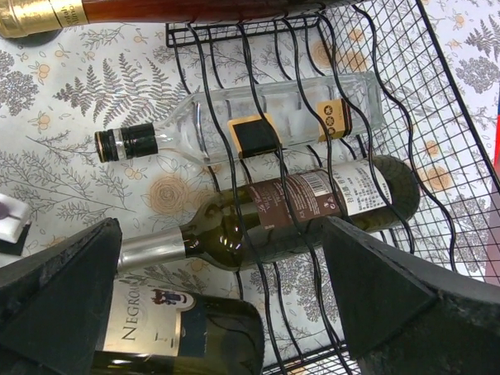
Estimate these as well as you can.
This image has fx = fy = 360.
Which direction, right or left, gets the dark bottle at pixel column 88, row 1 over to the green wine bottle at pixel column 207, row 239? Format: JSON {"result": "right"}
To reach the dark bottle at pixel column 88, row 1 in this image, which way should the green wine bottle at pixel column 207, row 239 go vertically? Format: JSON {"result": "up"}
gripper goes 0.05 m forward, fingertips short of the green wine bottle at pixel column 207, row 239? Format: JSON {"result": true}
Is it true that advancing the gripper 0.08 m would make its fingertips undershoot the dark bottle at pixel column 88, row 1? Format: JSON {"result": true}
